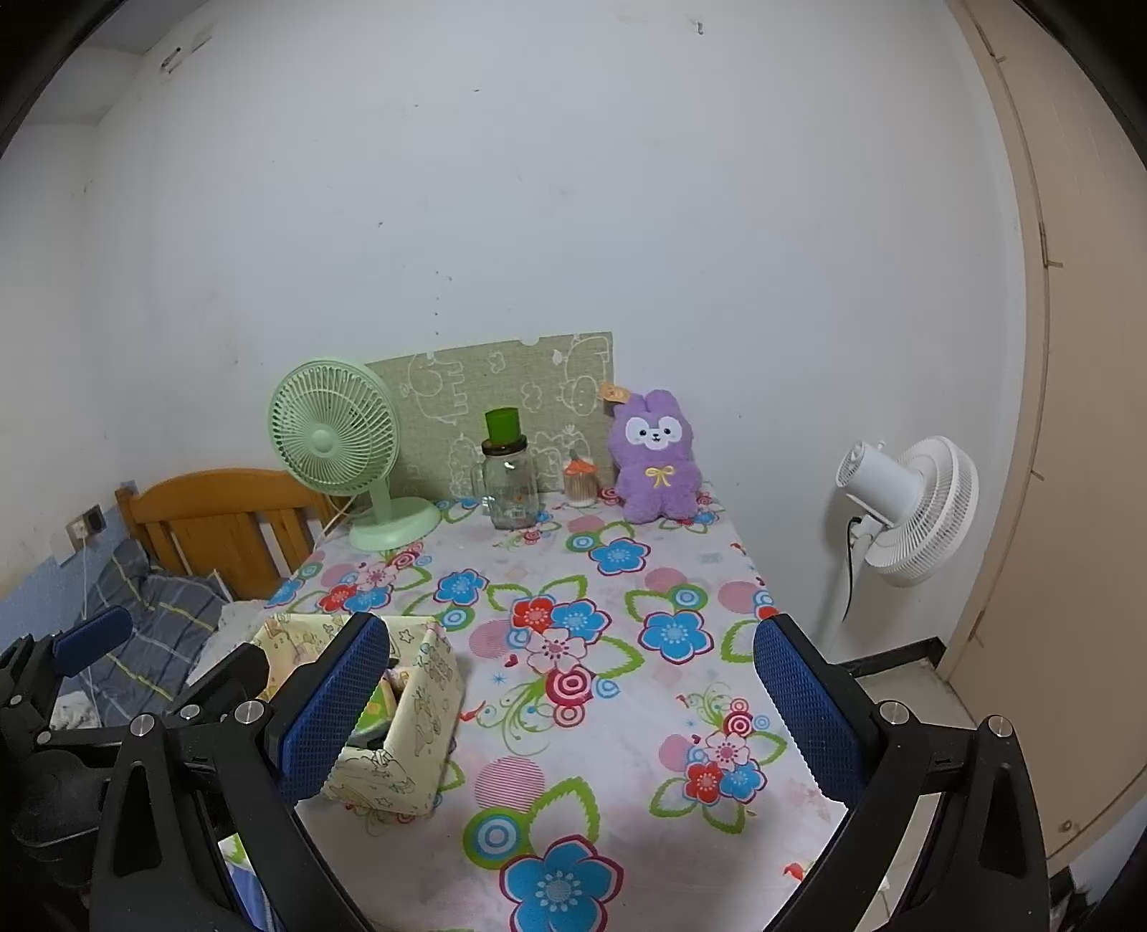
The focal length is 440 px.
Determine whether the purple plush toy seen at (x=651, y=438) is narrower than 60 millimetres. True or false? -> False.
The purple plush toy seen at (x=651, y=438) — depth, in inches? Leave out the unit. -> 26.6
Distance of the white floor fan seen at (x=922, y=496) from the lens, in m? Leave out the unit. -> 0.580
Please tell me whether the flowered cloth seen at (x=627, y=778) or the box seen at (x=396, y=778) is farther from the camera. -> flowered cloth
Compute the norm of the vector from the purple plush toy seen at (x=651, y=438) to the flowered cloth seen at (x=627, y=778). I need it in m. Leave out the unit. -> 0.496
